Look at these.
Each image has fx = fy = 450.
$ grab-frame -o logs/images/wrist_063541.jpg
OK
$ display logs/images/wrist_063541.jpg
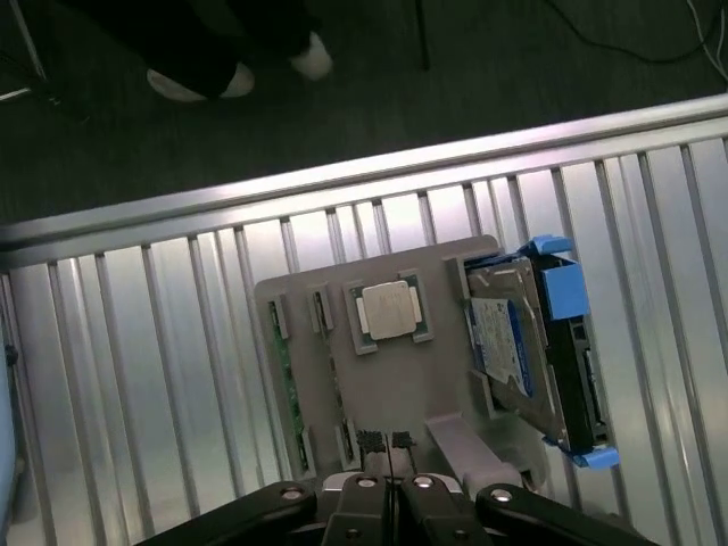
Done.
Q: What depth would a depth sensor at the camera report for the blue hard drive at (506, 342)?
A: 283 millimeters.
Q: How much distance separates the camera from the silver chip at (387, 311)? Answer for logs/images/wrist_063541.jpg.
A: 360 millimeters.
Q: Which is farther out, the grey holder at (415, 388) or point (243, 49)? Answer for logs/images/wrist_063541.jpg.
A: Point (243, 49).
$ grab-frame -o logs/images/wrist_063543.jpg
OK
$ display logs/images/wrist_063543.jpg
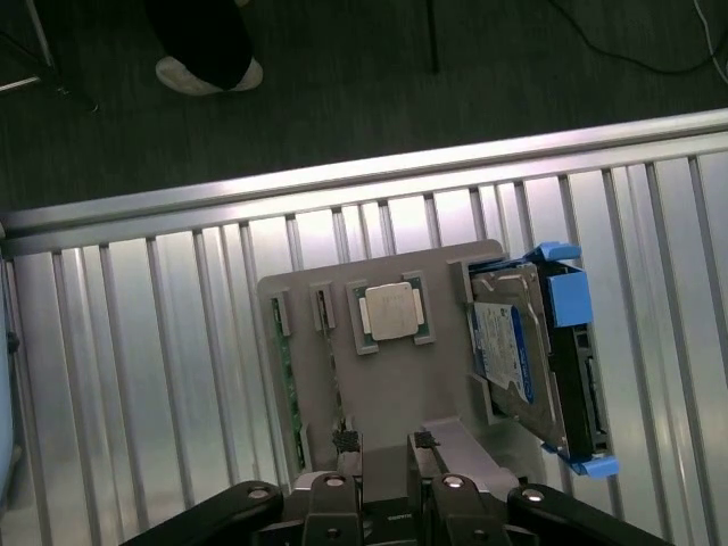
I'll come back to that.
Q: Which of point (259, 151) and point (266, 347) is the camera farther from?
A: Point (259, 151).
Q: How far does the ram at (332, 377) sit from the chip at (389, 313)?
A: 71 millimeters.
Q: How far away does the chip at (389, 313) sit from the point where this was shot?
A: 360 millimeters.
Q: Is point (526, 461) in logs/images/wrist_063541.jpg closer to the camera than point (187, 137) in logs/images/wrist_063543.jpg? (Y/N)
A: Y.
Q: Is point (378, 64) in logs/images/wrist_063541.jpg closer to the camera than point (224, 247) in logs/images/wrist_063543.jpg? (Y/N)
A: N.
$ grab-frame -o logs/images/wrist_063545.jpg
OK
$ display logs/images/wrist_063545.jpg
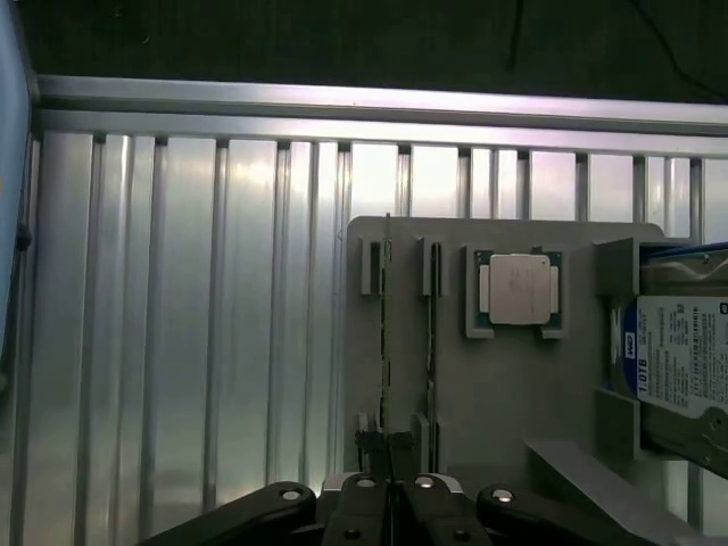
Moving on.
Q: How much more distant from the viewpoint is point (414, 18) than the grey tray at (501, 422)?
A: 904 millimeters.
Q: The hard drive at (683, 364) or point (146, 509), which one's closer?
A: The hard drive at (683, 364).
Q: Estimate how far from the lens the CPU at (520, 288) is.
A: 273 millimeters.
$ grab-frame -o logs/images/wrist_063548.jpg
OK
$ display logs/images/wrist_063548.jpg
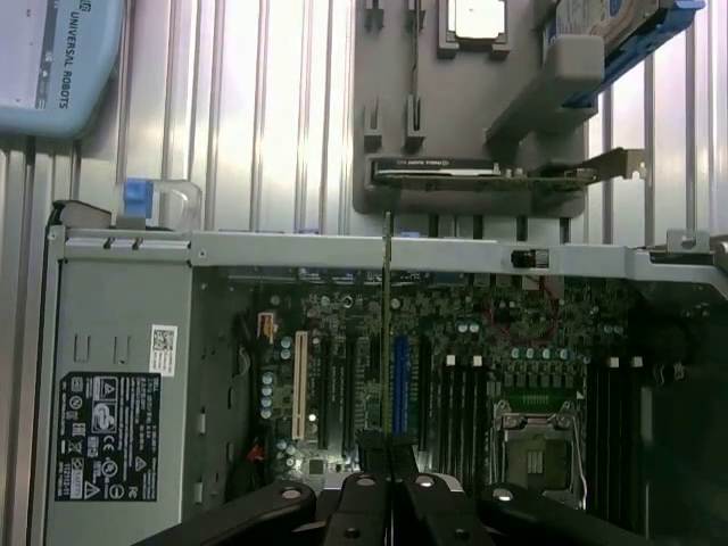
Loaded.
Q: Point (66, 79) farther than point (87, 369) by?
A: 135 millimeters.
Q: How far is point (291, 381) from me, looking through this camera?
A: 368 millimeters.
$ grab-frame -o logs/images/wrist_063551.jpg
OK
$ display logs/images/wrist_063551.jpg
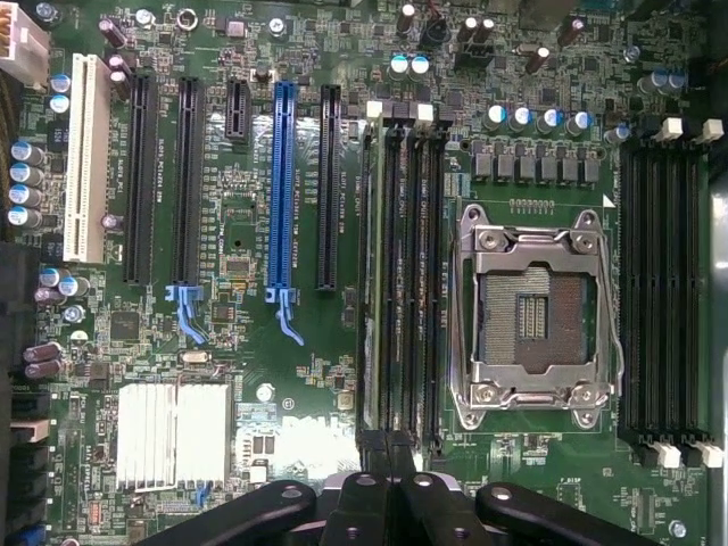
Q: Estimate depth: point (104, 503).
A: 193 millimeters.
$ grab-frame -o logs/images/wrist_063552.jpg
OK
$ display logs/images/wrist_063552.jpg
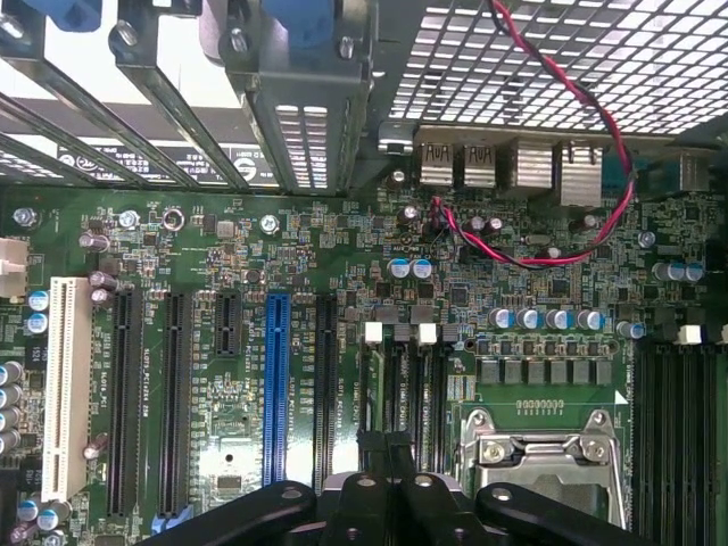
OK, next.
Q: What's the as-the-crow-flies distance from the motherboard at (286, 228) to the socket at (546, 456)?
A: 150 millimeters.
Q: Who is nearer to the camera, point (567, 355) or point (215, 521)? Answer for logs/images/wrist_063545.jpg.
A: Point (215, 521).
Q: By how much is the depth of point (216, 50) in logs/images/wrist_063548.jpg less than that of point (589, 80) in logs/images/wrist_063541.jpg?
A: 891 millimeters.
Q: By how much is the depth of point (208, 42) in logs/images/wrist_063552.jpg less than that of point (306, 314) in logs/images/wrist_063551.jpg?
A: 117 millimeters.
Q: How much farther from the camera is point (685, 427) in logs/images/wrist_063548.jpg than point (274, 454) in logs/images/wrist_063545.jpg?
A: 45 millimeters.
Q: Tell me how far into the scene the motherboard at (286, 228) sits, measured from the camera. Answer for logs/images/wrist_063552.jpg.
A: 194 millimeters.
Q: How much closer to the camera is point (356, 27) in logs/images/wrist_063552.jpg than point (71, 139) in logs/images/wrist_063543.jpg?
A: 1131 millimeters.
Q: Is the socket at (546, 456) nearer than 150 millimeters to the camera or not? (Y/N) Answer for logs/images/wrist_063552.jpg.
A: N.
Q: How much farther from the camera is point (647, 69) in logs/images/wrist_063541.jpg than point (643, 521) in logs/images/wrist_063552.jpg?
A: 1103 millimeters.
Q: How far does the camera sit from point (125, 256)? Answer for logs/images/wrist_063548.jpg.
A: 222 millimeters.
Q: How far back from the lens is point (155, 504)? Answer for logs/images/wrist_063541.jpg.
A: 369 millimeters.
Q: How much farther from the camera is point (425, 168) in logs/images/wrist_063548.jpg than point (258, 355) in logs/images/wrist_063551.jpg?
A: 121 millimeters.
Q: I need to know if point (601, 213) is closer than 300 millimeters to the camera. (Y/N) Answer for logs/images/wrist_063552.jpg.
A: Y.
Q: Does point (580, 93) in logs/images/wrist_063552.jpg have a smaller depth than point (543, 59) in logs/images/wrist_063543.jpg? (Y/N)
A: Y.
